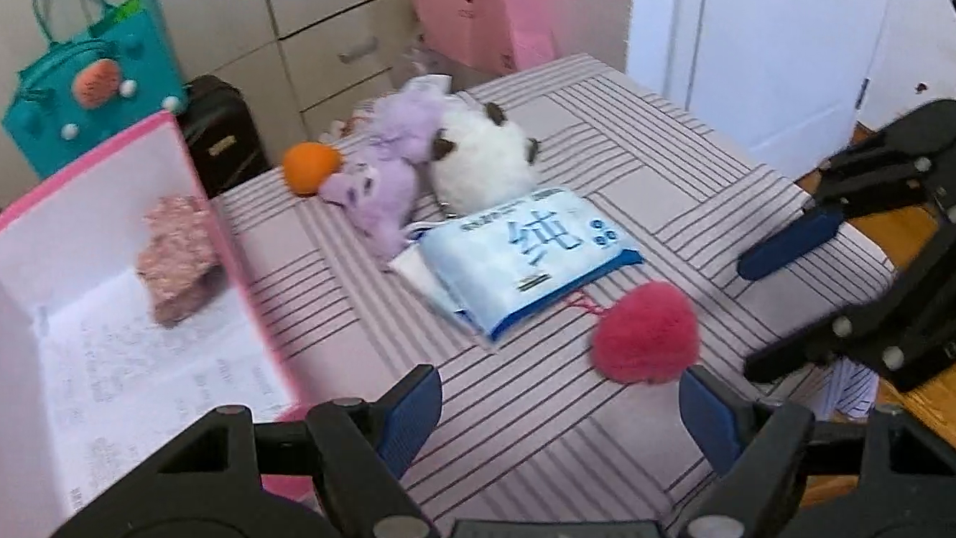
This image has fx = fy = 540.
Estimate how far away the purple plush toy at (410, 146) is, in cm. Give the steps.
Actual size ≈ 11.0 cm
Edges: (356, 228), (442, 98)
Apparent size = √((442 − 356)² + (228 − 98)²) = 156 px
Depth = focal length × actual size ÷ apparent size = 540 × 11.0 ÷ 156 = 38.1 cm
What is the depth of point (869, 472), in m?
0.07
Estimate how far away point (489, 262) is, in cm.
30.9
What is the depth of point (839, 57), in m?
1.13
